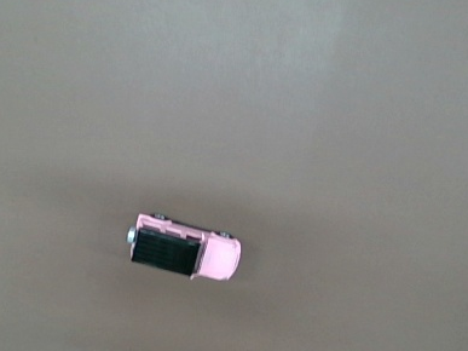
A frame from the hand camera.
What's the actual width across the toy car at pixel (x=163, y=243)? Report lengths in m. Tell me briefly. For the toy car at pixel (x=163, y=243), the width is 0.055 meters.
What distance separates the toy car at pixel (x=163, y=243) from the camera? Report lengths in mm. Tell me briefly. In camera coordinates, the toy car at pixel (x=163, y=243) has a depth of 518 millimeters.
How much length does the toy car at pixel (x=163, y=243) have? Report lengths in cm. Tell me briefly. The span of the toy car at pixel (x=163, y=243) along its longest direction is 12.9 centimeters.
